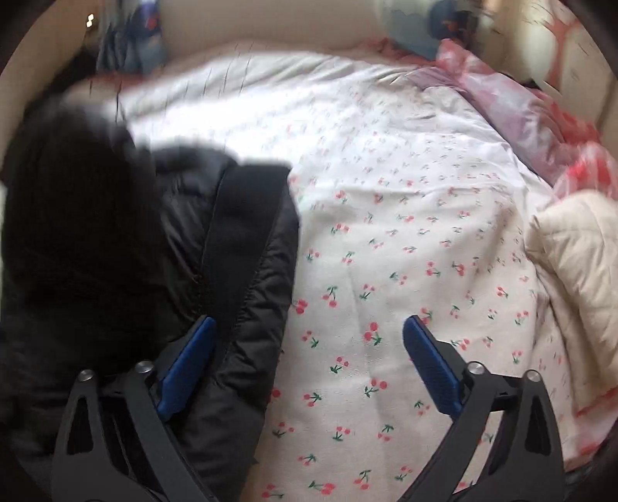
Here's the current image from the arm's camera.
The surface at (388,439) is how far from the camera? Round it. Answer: 0.15 m.
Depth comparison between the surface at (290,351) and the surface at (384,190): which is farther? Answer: The surface at (384,190).
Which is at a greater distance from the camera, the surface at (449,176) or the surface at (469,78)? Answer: The surface at (469,78).
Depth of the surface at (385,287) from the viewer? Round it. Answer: 0.24 m.
